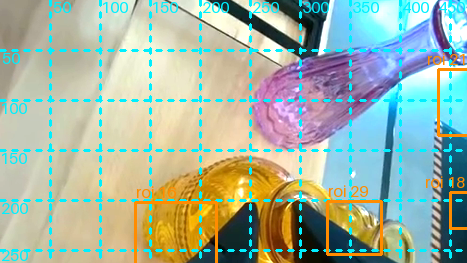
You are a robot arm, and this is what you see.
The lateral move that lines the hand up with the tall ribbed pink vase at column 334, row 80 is 5 centimetres right.
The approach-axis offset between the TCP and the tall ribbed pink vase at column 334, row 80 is 11 centimetres.
